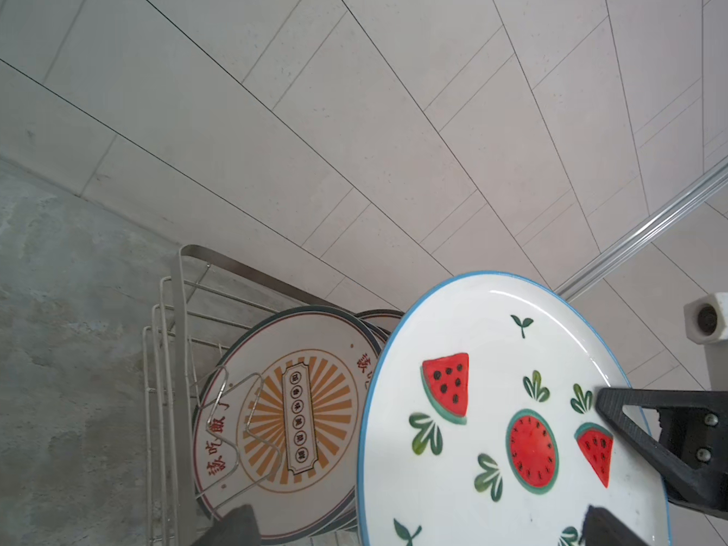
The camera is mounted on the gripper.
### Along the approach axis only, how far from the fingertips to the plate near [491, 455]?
8 centimeters

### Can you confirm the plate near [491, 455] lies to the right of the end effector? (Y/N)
Y

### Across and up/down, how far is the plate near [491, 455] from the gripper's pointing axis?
right: 4 centimeters / down: 6 centimeters

